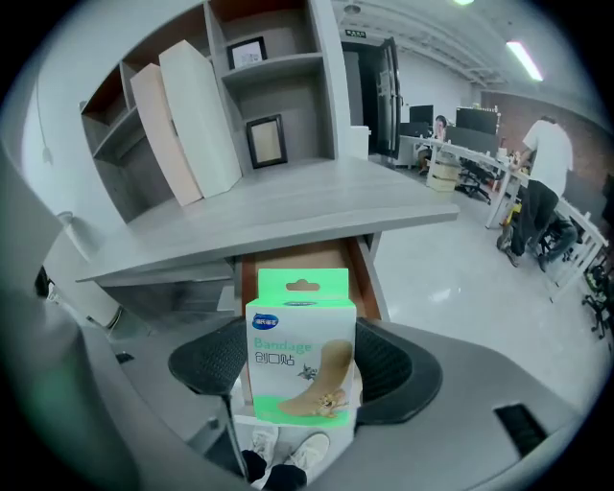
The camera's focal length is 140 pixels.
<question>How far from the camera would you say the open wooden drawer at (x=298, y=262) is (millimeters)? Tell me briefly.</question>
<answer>The depth is 261 mm.</answer>
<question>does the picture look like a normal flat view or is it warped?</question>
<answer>it's warped like a fisheye shot, with curved lines and dark corners.</answer>
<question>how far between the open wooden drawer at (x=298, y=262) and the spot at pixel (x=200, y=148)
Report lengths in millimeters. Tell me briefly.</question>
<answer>288 mm</answer>
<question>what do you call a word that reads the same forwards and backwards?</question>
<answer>it's called a palindrome, like 'level'.</answer>
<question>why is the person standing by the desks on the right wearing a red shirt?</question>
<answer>the shirt isn't red, it's white.</answer>
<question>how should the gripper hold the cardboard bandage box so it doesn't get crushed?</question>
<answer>gently, by its sides</answer>
